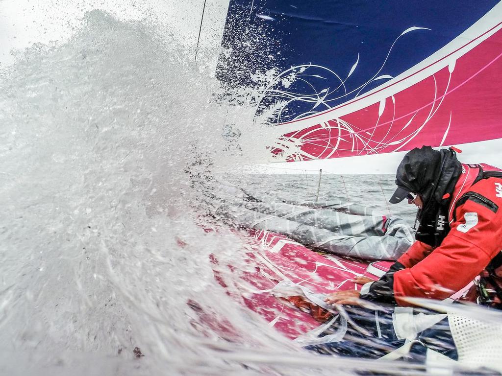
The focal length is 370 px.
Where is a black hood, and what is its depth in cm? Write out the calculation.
Pixel: (431, 188)
Opposite edges: (426, 146), (433, 246)
Size in the image = sqrt((433 - 426)^2 + (246 - 146)^2) = 100 px
Real size ≈ 37.3 cm
Depth = focal length * real size / size in the image = 370 * 37.3 / 100 = 138.0 cm
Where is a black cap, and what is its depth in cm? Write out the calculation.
Pixel: (416, 172)
Opposite edges: (393, 203), (434, 150)
Size in the image = sqrt((434 - 393)^2 + (203 - 150)^2) = 67 px
Real size ≈ 25.2 cm
Depth = focal length * real size / size in the image = 370 * 25.2 / 67 = 139.2 cm
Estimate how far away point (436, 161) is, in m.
1.361
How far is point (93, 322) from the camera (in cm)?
94.2
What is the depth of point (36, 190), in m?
1.267
